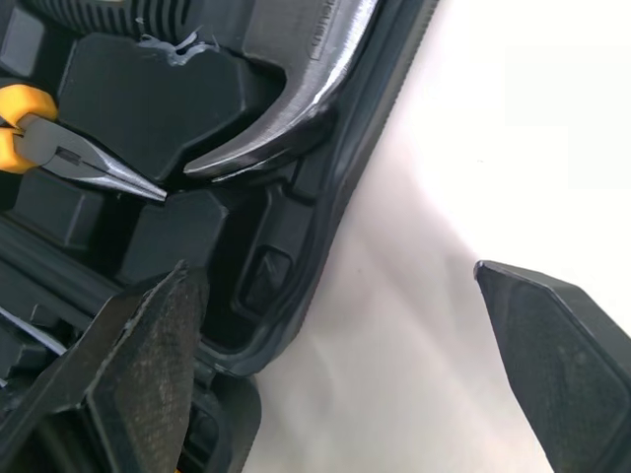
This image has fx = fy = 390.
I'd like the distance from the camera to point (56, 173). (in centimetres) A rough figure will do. around 14cm
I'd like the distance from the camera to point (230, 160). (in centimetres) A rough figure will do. around 12cm
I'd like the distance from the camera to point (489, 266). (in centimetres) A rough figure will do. around 9cm
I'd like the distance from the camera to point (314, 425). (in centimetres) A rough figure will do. around 14cm
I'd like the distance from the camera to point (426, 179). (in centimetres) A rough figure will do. around 12cm
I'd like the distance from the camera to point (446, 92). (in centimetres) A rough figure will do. around 12cm
